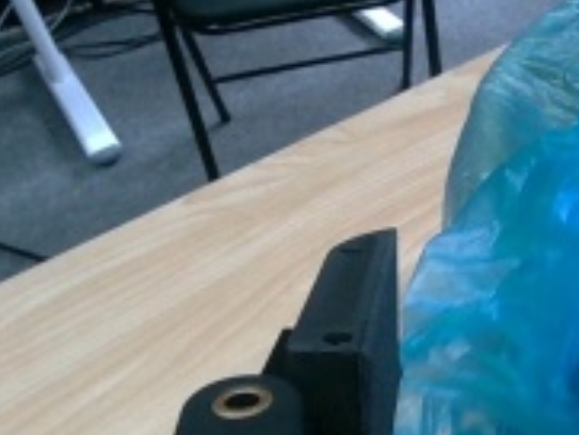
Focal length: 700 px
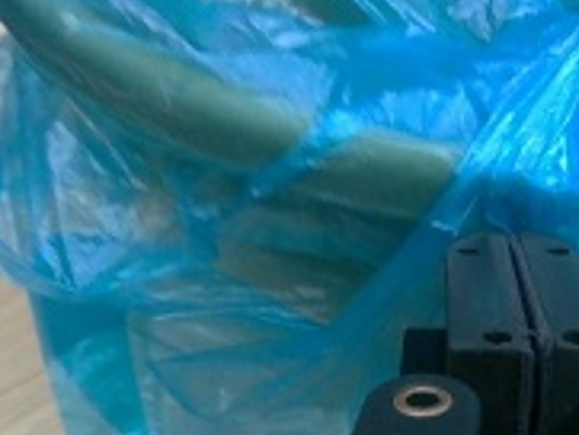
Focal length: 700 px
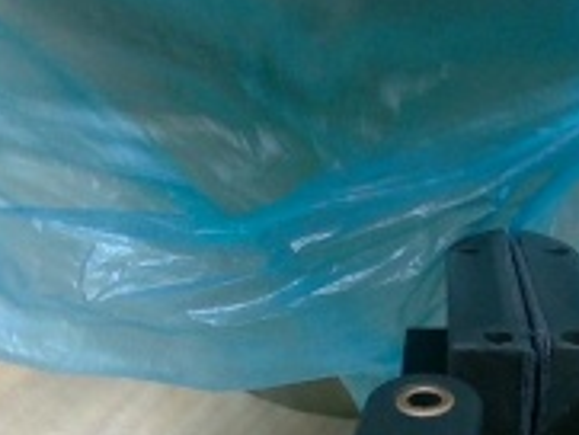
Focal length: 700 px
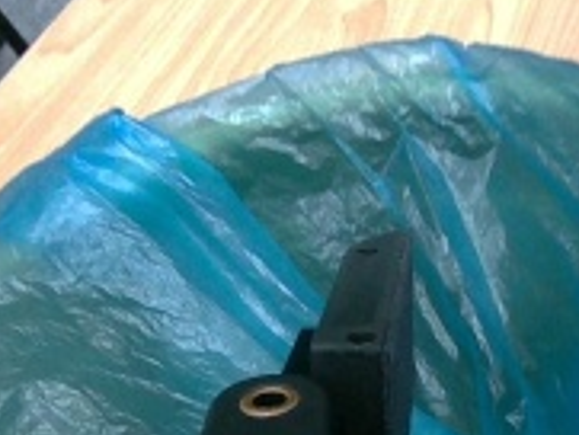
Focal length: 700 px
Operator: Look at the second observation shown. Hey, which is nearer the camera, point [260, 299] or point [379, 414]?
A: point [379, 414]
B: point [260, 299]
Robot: A
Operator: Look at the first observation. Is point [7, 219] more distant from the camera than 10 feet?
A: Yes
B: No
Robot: B
